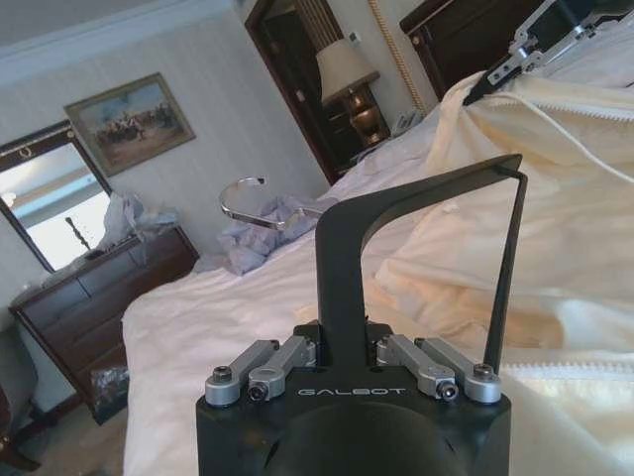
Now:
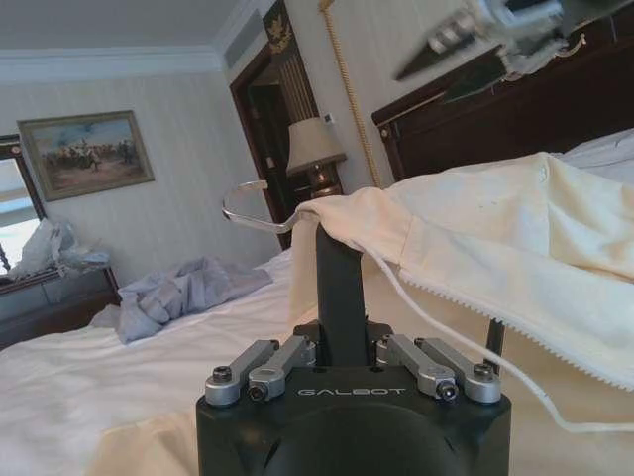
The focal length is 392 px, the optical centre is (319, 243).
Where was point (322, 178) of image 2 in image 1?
[358, 101]
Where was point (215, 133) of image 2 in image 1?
[241, 77]
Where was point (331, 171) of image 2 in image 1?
[365, 92]
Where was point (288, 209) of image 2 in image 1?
[327, 140]
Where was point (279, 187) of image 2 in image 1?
[315, 121]
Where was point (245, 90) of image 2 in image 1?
[260, 25]
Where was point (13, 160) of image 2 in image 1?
[71, 144]
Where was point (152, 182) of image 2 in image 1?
[194, 140]
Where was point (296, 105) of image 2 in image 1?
[318, 30]
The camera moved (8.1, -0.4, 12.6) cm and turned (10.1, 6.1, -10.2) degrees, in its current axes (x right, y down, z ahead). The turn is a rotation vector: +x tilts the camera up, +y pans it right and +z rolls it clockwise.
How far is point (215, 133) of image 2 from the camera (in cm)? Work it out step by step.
Same point in image 1: (241, 77)
Lens distortion: small
Corrected for the turn = (241, 77) rotated by (-10.1, -6.1, 10.2) degrees = (227, 136)
Parallax in x = 227 − 215 = 12 px
Pixels from centre = 227 − 319 = -92 px
Depth = (focal length × move right − pixels from centre × move ahead) ÷ parallax = (392 × 8.1 − (-92) × 12.6) ÷ 12 = (3175.2 − (-1159.2)) ÷ 12 = 4334.4 ÷ 12 = 361.2 cm
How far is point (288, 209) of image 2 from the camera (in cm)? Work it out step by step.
Same point in image 1: (327, 140)
Lens distortion: small
Corrected for the turn = (327, 140) rotated by (-10.1, -6.1, 10.2) degrees = (297, 210)
Parallax in x = 297 − 288 = 9 px, too small to triangulate
Estimated depth ≈ 376.9 cm
